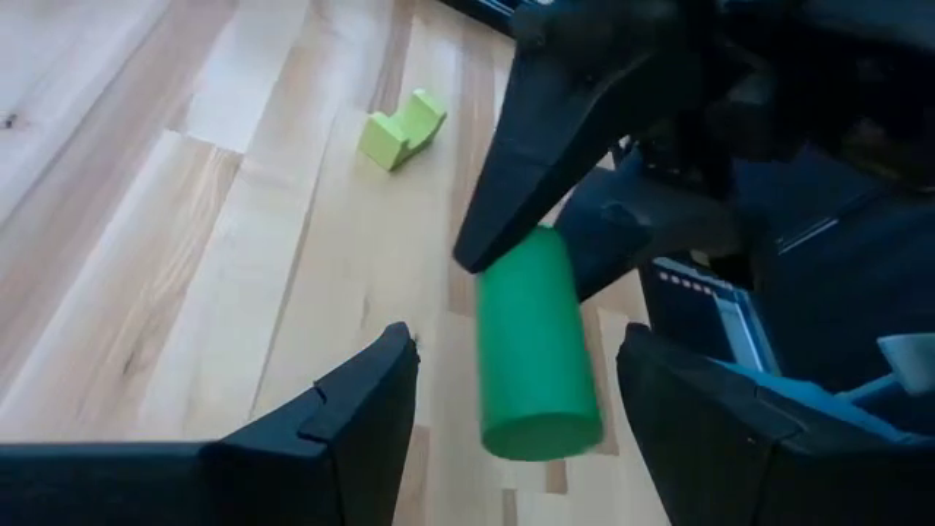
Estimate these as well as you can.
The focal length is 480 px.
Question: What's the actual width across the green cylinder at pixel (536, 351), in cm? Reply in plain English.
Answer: The real-world width of the green cylinder at pixel (536, 351) is close to 2.9 cm.

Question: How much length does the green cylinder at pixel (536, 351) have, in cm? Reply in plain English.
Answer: The maximum extent of the green cylinder at pixel (536, 351) is roughly 5.7 cm.

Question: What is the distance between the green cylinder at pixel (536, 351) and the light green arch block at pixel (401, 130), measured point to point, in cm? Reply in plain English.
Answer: The real-world distance between the green cylinder at pixel (536, 351) and the light green arch block at pixel (401, 130) is approximately 24.5 cm.

